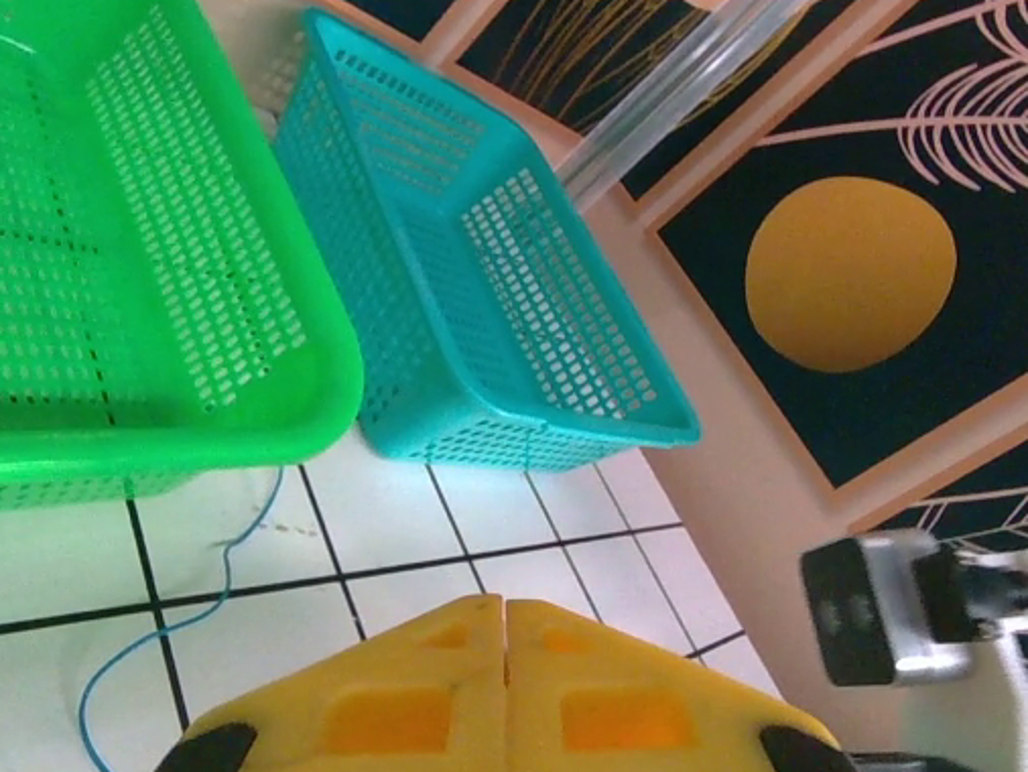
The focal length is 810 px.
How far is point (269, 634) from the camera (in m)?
0.357
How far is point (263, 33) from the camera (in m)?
0.590
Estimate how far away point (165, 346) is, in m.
0.402
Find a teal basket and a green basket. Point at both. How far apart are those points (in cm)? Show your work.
Teal basket: at (512, 358), depth ~ 66.2 cm
Green basket: at (88, 301), depth ~ 39.6 cm
Gap across the image ~ 22.2 cm
Depth gap = 66.2 - 39.6 = 26.6 cm
Straight-line distance = sqrt(gap across the image**2 + depth gap**2) = sqrt(22.2**2 + 26.6**2) = 34.6 cm
